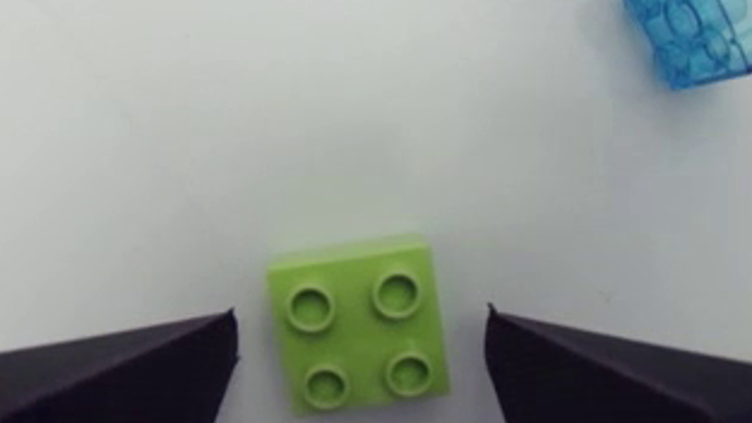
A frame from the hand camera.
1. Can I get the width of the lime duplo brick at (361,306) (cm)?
approximately 3 cm
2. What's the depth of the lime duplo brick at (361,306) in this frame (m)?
approximately 0.10 m
